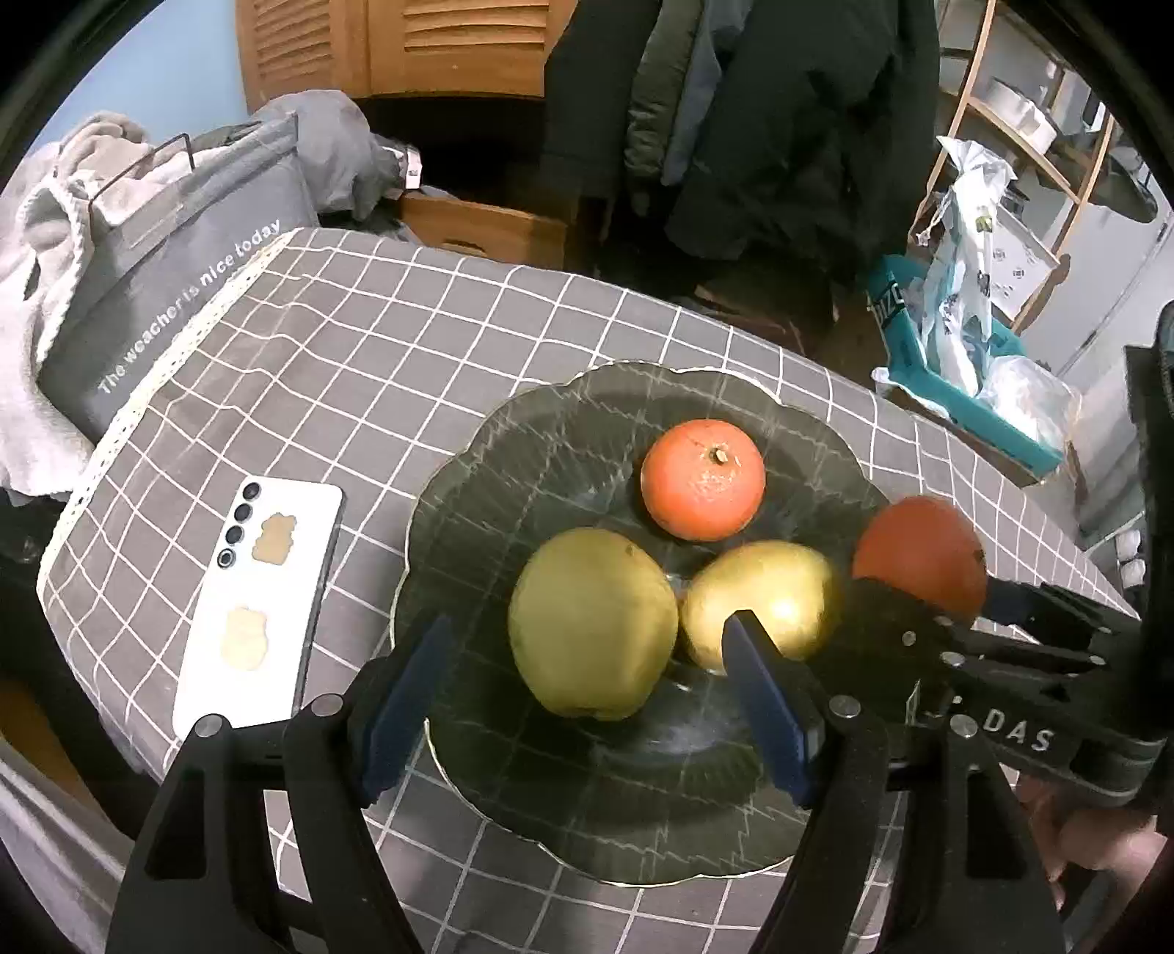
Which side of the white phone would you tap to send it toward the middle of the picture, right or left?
left
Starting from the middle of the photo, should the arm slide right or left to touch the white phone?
left
